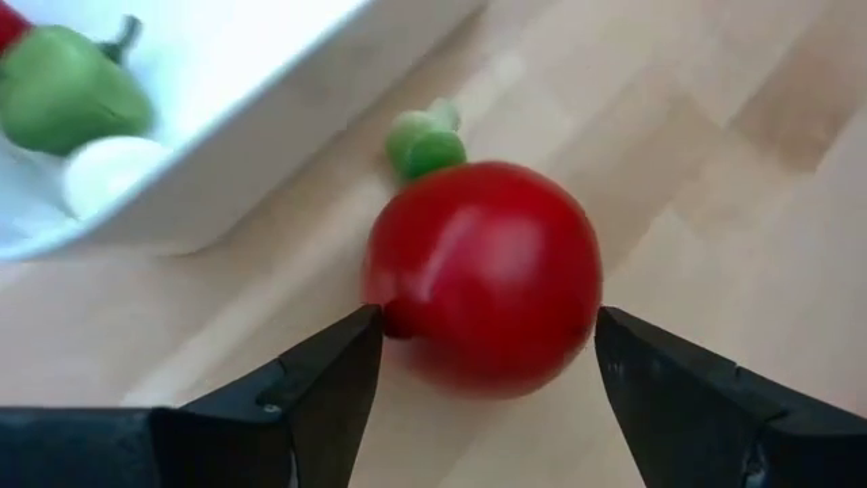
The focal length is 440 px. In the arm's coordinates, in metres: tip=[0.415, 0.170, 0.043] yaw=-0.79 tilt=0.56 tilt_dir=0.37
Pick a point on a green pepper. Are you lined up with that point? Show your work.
Green pepper: at (73, 100)
Spot straight below the gripper: (477, 325)
Error right in the picture ≈ -0.104 m
Error up in the picture ≈ 0.058 m
Picture right, in the arm's axes = (cos(yaw), sin(yaw)) = (cos(-0.79), sin(-0.79)) = (0.704, -0.710)
Picture up, in the arm's axes = (-sin(yaw), cos(yaw)) = (0.710, 0.704)
Move = error right · picture right + error up · picture up = -0.104 · (0.704, -0.710) + 0.058 · (0.710, 0.704) = (-0.032, 0.115) m
Target = tip + move = (0.415, 0.170) + (-0.032, 0.115) = (0.383, 0.285) m
Length of the move = √((-0.032)² + 0.115²) = 0.119 m
Lined up (within 0.02 m)? 0.119 ≥ 0.02, so no
